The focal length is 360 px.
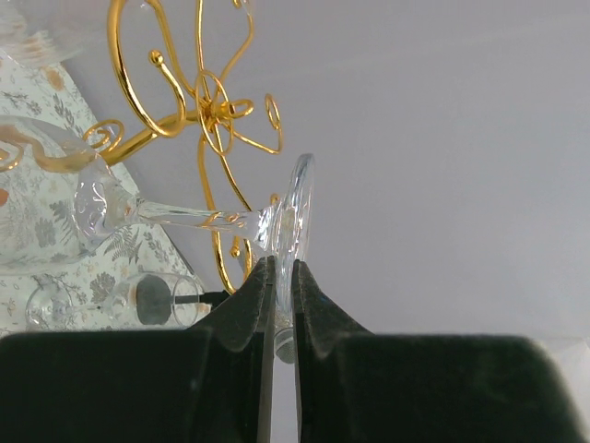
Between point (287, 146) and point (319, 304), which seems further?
point (287, 146)

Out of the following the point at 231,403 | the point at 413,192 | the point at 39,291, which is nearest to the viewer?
the point at 231,403

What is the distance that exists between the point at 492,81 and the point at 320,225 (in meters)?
0.40

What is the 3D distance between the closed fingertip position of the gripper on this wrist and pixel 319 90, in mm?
476

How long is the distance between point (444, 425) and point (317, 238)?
30.31 inches

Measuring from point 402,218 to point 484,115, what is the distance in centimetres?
24.3

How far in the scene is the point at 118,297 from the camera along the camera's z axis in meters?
0.60

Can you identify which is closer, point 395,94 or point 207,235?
point 395,94

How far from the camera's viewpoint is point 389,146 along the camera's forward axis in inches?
24.53

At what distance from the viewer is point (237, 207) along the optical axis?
0.75m

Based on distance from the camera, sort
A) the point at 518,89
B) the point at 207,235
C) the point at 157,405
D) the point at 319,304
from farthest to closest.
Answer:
the point at 207,235 > the point at 518,89 > the point at 319,304 > the point at 157,405

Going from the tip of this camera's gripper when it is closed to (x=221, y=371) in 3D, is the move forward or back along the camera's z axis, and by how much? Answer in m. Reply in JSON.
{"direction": "back", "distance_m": 0.104}

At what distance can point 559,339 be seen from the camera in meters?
0.99

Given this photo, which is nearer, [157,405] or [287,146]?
[157,405]

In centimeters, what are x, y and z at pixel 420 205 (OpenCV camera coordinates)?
(26.1, -3.8, 70.9)

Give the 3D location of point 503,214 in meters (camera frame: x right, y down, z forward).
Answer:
(0.427, -0.020, 0.708)

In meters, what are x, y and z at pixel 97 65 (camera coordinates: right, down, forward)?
(-0.293, -0.244, 0.550)

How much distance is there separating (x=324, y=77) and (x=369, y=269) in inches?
18.50

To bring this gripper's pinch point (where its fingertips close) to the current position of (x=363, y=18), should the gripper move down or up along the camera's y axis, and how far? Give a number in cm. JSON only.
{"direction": "up", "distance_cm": 29.8}

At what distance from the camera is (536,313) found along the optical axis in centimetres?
92.6

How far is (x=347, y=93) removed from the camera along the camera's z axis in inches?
22.18

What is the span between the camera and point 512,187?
26.02 inches

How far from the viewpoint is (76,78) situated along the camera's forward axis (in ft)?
1.83

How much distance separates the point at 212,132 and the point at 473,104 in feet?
1.57

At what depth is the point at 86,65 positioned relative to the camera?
550 millimetres

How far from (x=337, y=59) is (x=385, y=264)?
1.583 ft

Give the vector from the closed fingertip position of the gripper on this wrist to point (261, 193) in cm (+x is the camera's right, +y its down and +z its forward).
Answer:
(-5.1, -8.0, 56.9)
